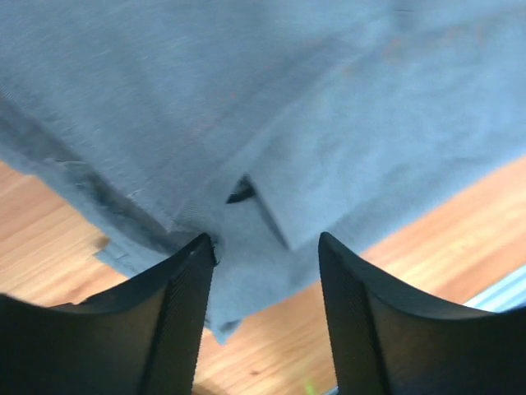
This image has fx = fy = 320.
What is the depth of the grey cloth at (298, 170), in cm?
20.7
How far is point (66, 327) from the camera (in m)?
0.043
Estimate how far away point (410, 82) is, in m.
0.197
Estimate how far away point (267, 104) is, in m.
0.162
